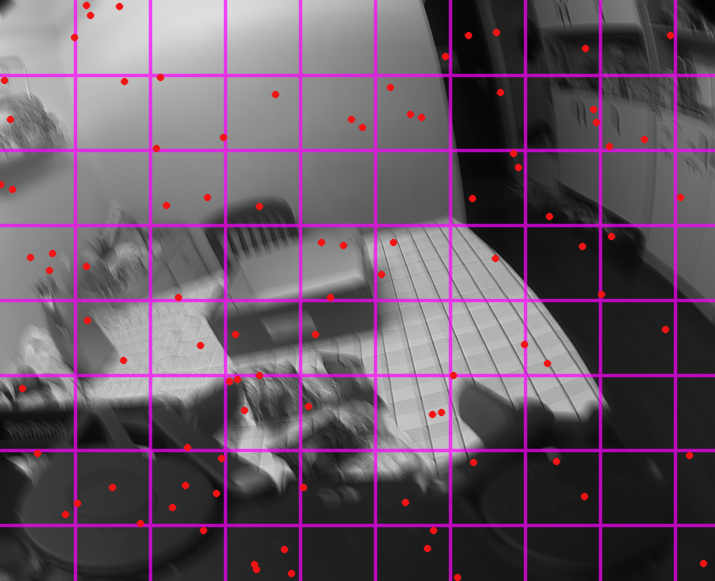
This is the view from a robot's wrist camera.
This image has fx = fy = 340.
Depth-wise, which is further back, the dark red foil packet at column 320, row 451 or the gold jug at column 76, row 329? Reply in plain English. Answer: It would be the gold jug.
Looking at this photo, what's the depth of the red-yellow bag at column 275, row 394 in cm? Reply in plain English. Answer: Approximately 43.9 centimeters.
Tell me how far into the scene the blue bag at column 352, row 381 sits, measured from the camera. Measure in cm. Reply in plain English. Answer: About 43.2 centimeters from the camera.
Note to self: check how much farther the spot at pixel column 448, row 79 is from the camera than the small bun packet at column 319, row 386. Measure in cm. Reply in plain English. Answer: That's about 212.4 centimeters.
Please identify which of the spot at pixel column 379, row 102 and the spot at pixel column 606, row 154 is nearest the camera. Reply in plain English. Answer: The spot at pixel column 379, row 102 is nearer the lens.
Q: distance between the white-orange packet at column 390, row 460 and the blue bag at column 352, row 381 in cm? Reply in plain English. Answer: Somewhere around 12.5 centimeters.
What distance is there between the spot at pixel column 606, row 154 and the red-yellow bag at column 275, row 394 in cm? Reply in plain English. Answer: Best guess: 237.6 centimeters.
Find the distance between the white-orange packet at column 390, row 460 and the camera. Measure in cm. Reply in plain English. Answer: About 33.6 centimeters.
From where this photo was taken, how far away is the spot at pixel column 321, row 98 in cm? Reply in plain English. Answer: Depth: 122.2 centimeters.
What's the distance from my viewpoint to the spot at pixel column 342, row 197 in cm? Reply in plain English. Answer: The spot at pixel column 342, row 197 sits about 147.2 centimeters away.
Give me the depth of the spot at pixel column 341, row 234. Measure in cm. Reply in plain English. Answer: It's 68.9 centimeters away.
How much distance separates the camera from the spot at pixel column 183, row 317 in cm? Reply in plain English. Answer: Looks like 77.3 centimeters.
